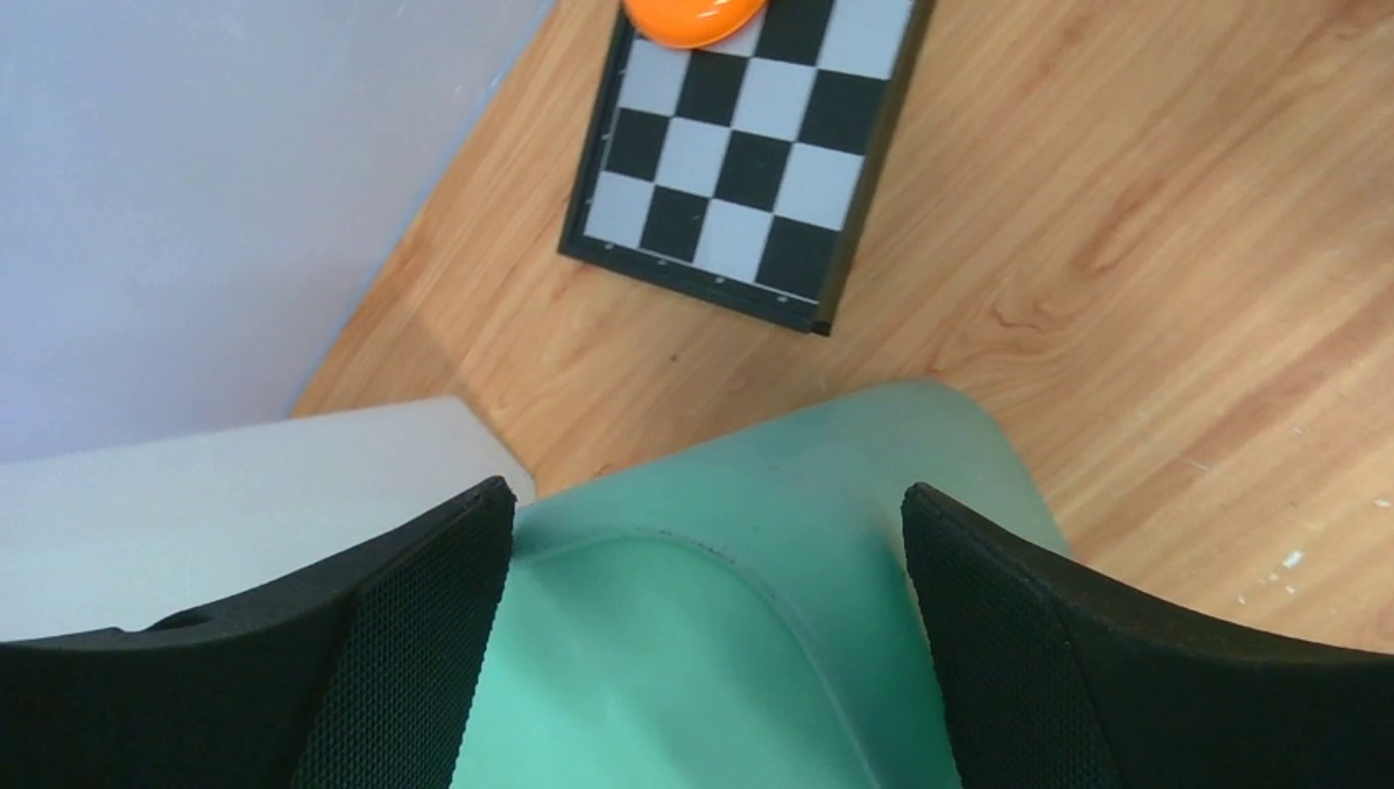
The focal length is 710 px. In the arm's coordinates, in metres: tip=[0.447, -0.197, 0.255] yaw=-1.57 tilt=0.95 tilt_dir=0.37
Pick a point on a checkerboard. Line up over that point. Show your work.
Checkerboard: pixel (738, 140)
Going straight down, the gripper lands at: (919, 438)
Error right in the image ≈ -0.084 m
Error up in the image ≈ 0.149 m
Image right, in the arm's axes = (cos(yaw), sin(yaw)) = (cos(-1.57), sin(-1.57)) = (0.001, -1.000)
Image up, in the arm's axes = (-sin(yaw), cos(yaw)) = (1.000, 0.001)
Move = error right · image right + error up · image up = -0.084 · (0.001, -1.000) + 0.149 · (1.000, 0.001) = (0.149, 0.084) m
New position = tip + move = (0.447, -0.197) + (0.149, 0.084) = (0.596, -0.113) m
Length of the move = √(0.149² + 0.084²) = 0.171 m
Lined up to begin with (within 0.02 m)? 0.171 ≥ 0.02, so no
